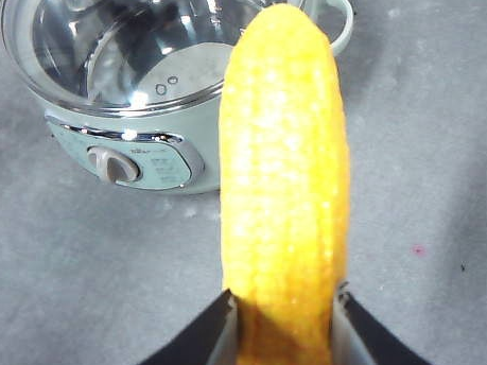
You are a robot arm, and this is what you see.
- How long is the knob located at (114, 167) physically?
- 3.8 centimetres.
- which one is more distant the corn or the knob located at (114, 167)
- The knob.
- i need the depth for the lid
- 43.4 centimetres.
